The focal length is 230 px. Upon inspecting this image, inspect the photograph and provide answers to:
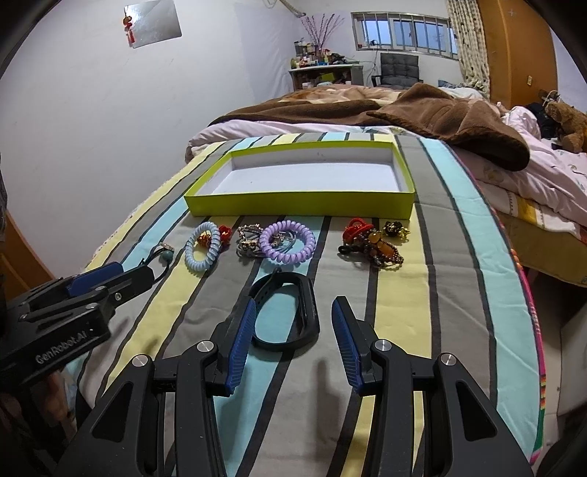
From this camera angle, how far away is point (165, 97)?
103.8cm

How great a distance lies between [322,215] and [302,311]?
12.2cm

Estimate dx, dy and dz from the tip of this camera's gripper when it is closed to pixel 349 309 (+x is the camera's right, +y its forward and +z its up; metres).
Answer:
(0.027, -0.026, 0.007)

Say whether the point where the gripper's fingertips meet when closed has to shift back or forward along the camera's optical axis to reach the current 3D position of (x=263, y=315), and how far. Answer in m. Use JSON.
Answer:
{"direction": "forward", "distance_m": 0.041}

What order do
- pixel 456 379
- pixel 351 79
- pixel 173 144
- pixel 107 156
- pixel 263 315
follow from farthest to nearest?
1. pixel 351 79
2. pixel 173 144
3. pixel 107 156
4. pixel 263 315
5. pixel 456 379

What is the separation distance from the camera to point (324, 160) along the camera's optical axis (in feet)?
1.129

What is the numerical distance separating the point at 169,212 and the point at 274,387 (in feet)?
0.993

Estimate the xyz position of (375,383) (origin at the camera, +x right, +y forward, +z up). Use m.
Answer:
(0.029, 0.063, -0.047)

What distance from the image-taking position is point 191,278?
0.699ft

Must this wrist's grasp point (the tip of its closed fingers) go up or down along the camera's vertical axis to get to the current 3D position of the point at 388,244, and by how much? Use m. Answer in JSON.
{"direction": "up", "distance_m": 0.038}

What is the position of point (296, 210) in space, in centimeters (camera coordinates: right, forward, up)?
(0.5, 24.7, 4.0)

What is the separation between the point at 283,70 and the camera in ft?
6.254

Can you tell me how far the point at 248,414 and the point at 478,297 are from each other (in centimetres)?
19.7

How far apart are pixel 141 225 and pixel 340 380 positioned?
357 mm

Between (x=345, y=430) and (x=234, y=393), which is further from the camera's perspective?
(x=234, y=393)

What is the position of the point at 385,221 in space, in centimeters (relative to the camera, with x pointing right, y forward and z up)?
(9.9, 22.5, 2.7)

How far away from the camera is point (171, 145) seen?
1.220 metres

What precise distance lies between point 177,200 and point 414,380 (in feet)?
1.283

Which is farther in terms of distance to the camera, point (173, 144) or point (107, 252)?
point (173, 144)

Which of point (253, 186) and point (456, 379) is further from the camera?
point (253, 186)

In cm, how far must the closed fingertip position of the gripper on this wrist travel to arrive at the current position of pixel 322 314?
4.3

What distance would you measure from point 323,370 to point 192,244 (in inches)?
7.40

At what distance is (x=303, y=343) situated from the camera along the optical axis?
141 millimetres

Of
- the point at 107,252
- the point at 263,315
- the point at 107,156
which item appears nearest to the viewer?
the point at 263,315

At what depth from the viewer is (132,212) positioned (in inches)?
13.86

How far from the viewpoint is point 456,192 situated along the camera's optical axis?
235mm

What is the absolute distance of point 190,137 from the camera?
1.323 m
